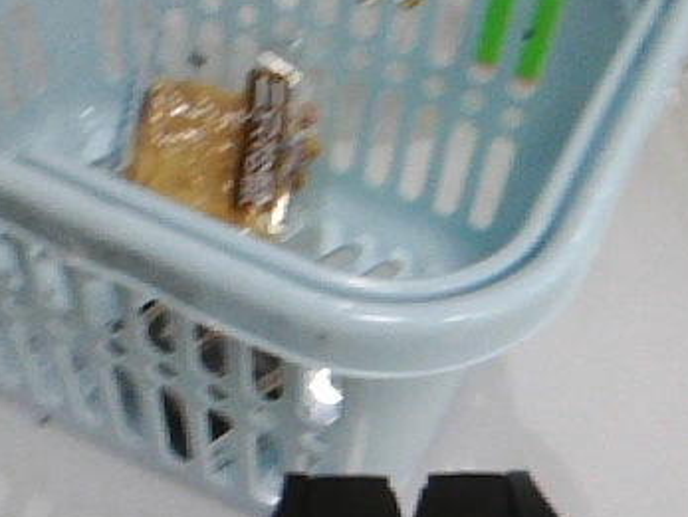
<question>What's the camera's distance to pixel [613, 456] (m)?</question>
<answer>0.420 m</answer>
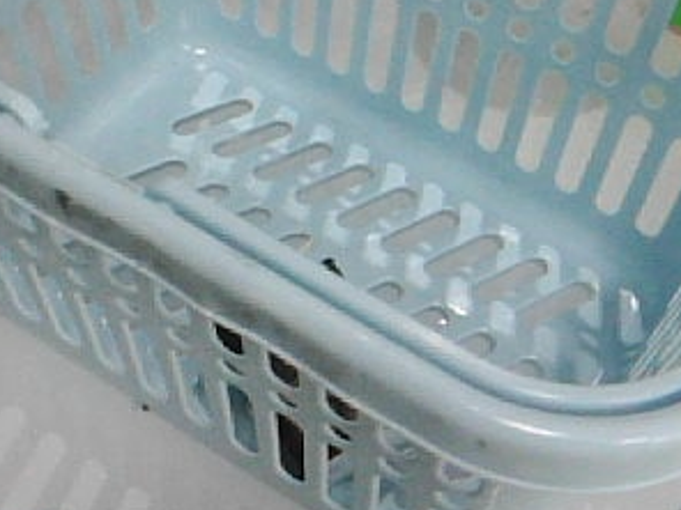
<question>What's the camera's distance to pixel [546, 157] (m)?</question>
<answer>0.459 m</answer>
